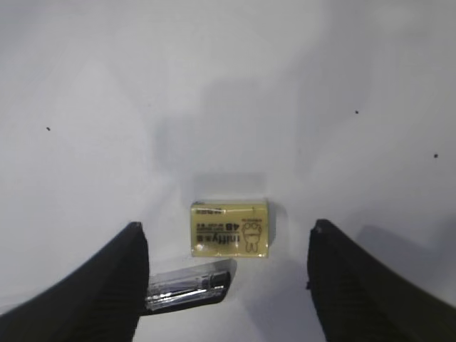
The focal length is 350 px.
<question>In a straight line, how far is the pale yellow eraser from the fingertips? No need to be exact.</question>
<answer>2 cm</answer>
